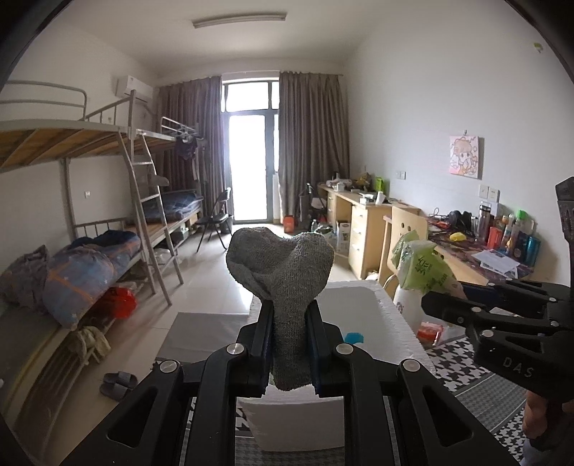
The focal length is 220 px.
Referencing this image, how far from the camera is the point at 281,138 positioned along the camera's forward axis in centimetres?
327.6

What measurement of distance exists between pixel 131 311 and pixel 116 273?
0.393m

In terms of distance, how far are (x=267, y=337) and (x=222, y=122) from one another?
3819mm

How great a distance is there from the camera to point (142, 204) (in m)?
2.813

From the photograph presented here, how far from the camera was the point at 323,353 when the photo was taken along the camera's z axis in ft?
0.254

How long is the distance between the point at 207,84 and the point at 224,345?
3.998 metres

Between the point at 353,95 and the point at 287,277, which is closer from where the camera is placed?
the point at 287,277

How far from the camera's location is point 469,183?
1.099m

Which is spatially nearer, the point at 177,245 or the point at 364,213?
the point at 364,213

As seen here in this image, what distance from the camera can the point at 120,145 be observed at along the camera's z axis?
45.09 inches

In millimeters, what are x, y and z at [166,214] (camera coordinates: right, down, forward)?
(-1601, -471, 2571)

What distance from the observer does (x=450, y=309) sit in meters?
0.120

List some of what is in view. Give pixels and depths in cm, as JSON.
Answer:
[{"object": "grey knitted sock", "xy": [283, 272], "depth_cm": 11.8}, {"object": "white foam box", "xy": [387, 315], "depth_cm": 22.7}, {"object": "green packet", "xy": [420, 265], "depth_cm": 14.4}]

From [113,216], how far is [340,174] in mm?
3565

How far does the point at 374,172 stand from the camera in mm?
2614

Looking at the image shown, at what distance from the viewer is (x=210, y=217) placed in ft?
9.486

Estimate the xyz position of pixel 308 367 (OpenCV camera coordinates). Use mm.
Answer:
(10, 61, 102)

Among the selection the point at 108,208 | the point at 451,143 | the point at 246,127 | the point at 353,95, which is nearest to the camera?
the point at 451,143
